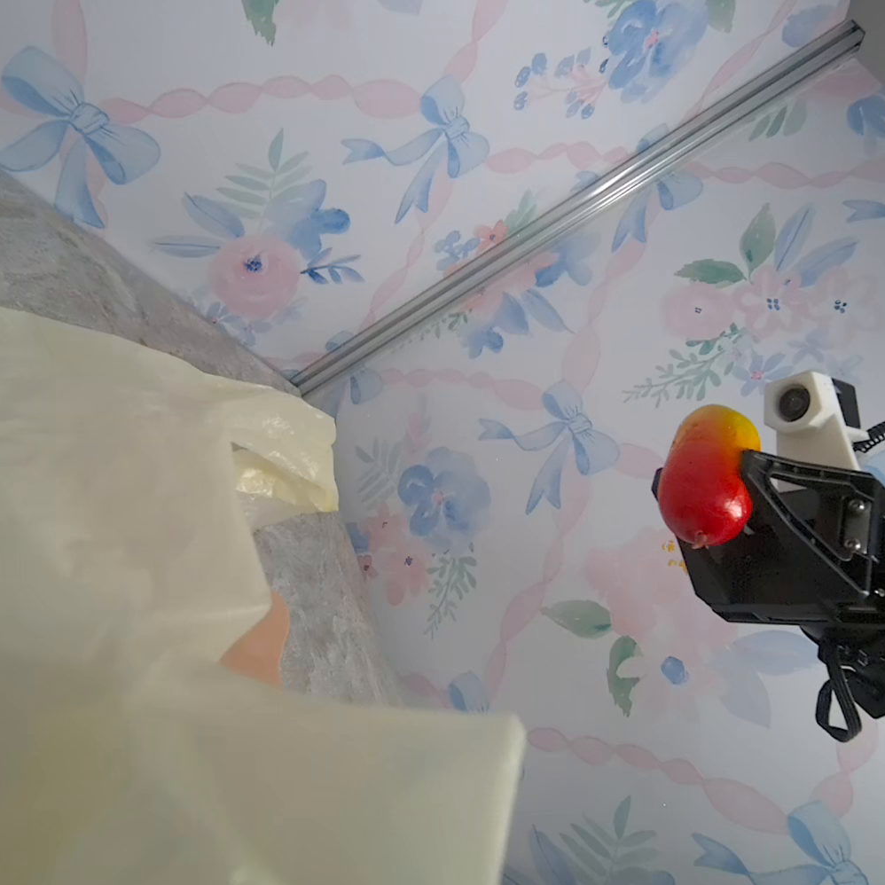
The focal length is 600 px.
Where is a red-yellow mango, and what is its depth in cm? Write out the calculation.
Position in the image: (705, 475)
Edge pixels: (685, 542), (739, 413)
Apparent size = √((739 − 685)² + (542 − 413)²) = 140 px
Real size ≈ 7.0 cm
Depth = focal length × real size / apparent size = 600 × 7.0 / 140 = 30.0 cm
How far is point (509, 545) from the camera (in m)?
0.854
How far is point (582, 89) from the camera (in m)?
0.764
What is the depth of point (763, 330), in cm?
80.0
